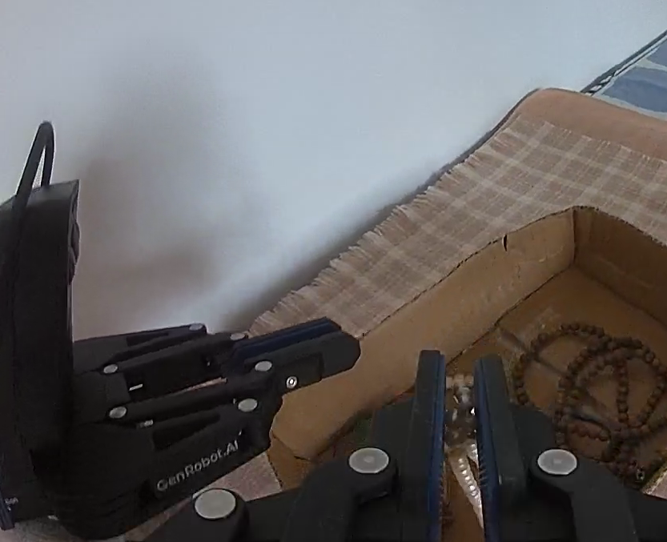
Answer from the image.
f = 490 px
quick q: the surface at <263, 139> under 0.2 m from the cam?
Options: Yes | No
No
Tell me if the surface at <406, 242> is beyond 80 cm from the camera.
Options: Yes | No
No
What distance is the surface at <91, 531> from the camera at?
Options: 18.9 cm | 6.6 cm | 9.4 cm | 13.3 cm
13.3 cm
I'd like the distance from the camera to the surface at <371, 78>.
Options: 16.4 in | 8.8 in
16.4 in
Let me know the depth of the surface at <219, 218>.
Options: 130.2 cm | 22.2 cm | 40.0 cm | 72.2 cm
40.0 cm
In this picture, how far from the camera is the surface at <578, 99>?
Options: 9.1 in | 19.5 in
19.5 in
